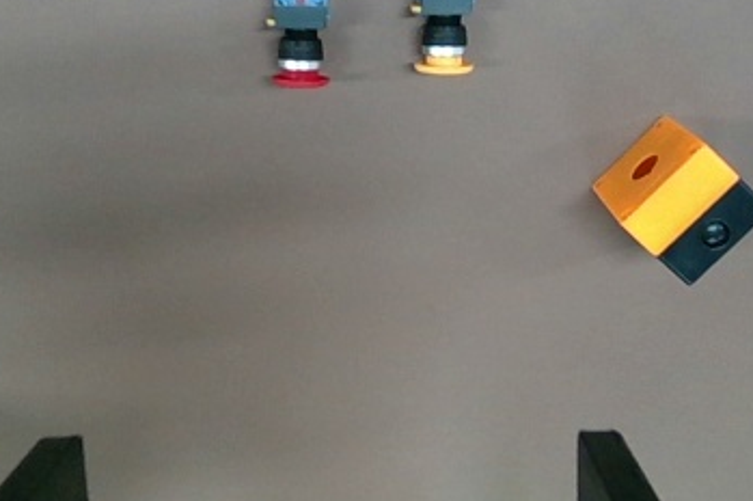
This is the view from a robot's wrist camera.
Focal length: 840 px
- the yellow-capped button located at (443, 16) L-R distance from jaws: 0.050 m to the right
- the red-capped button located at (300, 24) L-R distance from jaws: 0.039 m to the left
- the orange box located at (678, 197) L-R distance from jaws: 0.193 m to the right
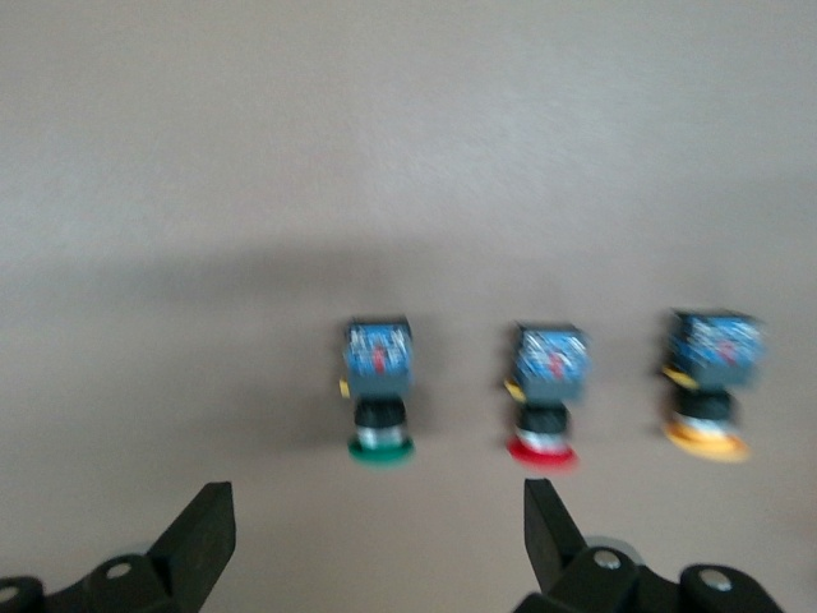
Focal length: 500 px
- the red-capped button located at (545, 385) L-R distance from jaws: 0.082 m to the right
